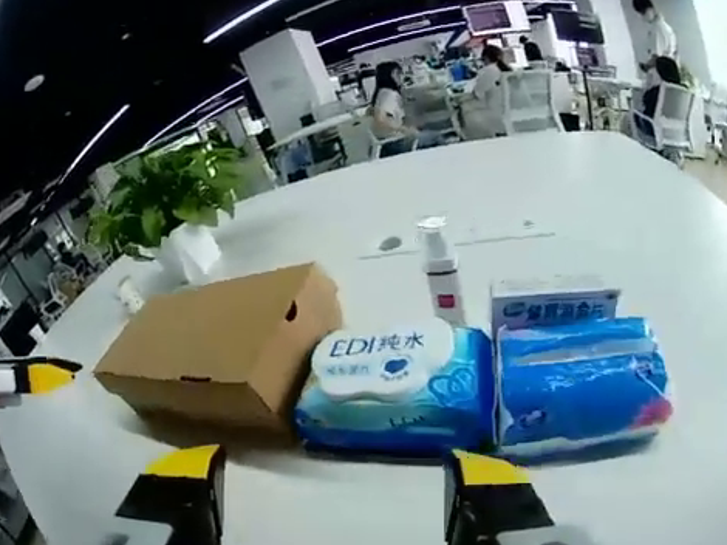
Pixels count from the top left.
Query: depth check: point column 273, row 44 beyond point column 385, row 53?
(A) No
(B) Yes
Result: A
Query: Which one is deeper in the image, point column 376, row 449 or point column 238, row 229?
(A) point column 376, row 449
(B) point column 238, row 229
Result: B
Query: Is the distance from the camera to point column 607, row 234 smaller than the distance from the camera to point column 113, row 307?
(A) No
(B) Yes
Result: B
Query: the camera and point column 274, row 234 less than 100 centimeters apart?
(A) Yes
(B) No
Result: A
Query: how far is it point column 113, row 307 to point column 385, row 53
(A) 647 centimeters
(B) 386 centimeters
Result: A
